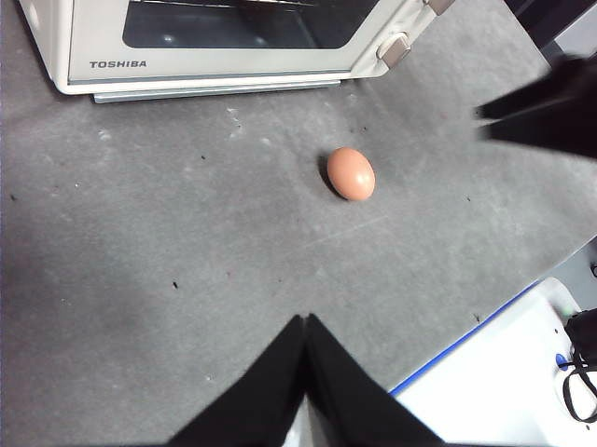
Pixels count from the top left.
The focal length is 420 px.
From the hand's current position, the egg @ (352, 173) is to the right.
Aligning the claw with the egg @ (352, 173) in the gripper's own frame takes 4.6 centimetres right and 3.0 centimetres down.
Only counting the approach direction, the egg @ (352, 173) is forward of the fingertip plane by 31.2 centimetres.
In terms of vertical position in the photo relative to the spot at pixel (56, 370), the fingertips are further up.
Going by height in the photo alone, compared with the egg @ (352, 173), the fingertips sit lower.
